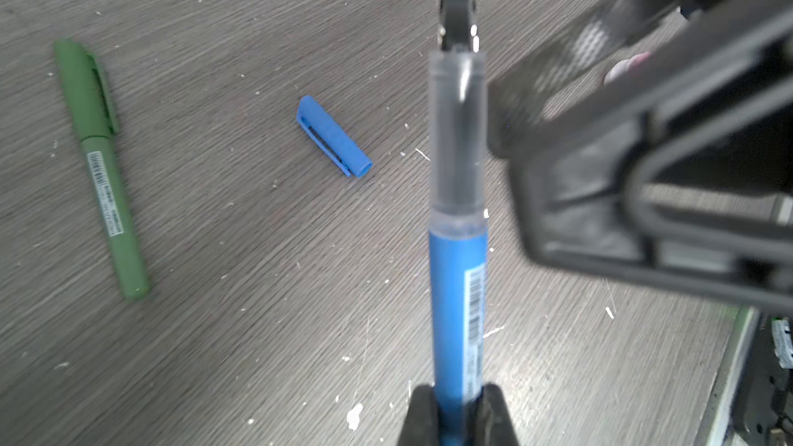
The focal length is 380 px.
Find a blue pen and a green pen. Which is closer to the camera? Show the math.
Blue pen: at (452, 252), depth ≈ 7.1 cm
Green pen: at (83, 80), depth ≈ 19.9 cm
Comparison: 7.1 < 19.9
Answer: blue pen
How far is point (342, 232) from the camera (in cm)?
23.0
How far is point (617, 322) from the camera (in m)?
0.277
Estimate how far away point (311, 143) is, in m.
0.243
